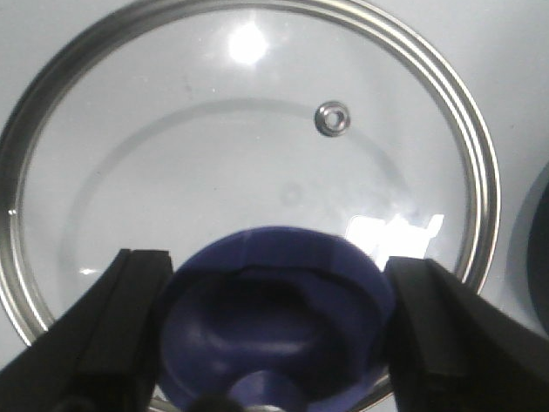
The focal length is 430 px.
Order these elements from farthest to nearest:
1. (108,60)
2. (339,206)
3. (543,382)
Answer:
(339,206), (108,60), (543,382)

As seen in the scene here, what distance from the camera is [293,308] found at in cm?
9.2

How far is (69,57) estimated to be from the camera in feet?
0.468

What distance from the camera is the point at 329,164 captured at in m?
0.192

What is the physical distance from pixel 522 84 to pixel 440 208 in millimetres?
66

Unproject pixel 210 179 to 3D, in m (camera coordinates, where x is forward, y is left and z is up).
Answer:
(0.189, 0.028, 0.012)

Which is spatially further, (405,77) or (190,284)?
(405,77)

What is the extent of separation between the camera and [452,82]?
14.5 cm

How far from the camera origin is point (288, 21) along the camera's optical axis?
0.569 ft

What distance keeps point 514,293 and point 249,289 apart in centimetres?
18.3

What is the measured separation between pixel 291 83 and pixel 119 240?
10.3 cm

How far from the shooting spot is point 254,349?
9.3cm

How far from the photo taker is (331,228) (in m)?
0.201

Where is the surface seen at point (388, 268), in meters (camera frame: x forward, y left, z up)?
(0.108, -0.028, -0.016)

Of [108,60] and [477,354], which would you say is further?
[108,60]

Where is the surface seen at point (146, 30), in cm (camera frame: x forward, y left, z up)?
(15.0, 4.5, 6.2)

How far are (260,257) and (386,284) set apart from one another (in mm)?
28

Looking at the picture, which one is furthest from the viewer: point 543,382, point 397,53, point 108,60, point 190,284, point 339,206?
point 339,206

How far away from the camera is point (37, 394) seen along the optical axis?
0.220 ft

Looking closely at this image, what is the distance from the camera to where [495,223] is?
0.150 meters

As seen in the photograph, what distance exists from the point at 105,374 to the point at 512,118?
0.195 meters

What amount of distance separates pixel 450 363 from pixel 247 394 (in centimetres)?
3.9

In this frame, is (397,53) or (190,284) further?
(397,53)
